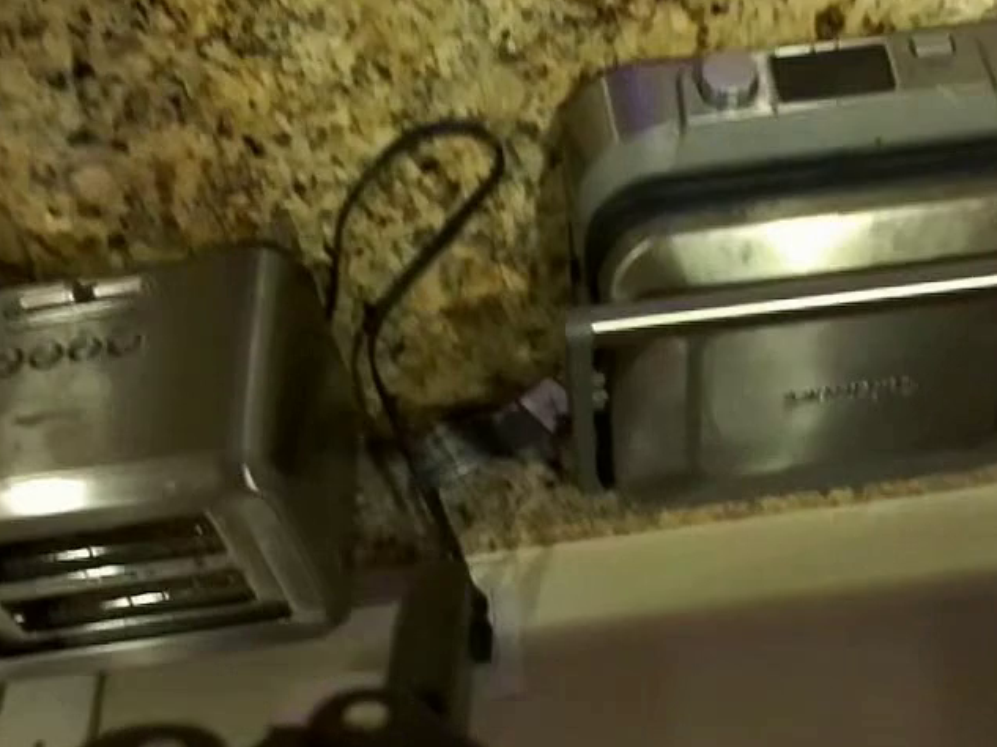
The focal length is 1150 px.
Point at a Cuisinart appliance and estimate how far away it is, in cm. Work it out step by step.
Position in the image: (890, 375)
Opposite edges: (872, 39), (921, 471)
Size in the image = √((921 - 872)² + (471 - 39)²) = 435 px
True size ≈ 26.2 cm
Depth = focal length × true size / size in the image = 1150 × 26.2 / 435 = 69.3 cm
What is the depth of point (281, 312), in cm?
70.5
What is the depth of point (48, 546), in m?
0.654
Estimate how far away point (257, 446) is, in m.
0.630
